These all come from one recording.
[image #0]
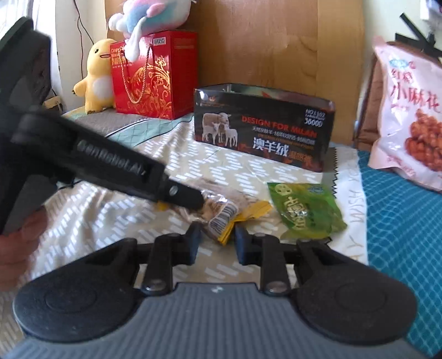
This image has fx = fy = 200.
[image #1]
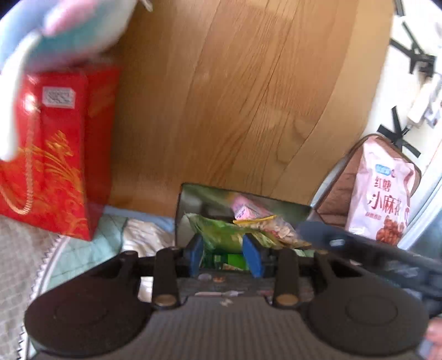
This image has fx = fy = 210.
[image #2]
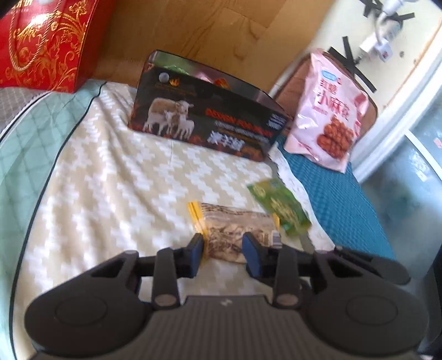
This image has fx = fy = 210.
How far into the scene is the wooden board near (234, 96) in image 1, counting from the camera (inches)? Looks like 9.3 in.
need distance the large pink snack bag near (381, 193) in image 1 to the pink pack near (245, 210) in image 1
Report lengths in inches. It's about 9.8 in.
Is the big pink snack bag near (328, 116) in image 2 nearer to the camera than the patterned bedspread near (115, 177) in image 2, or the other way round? The patterned bedspread.
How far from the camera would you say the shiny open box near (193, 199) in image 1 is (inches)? I'd estimate 9.1 in.
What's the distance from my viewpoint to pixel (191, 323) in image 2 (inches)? Roughly 1.9 in from the viewpoint.
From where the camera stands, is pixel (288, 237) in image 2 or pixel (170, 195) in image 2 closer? Pixel (170, 195) in image 2 is nearer the lens.
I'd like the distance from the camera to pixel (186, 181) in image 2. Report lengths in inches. 8.0 in from the camera.
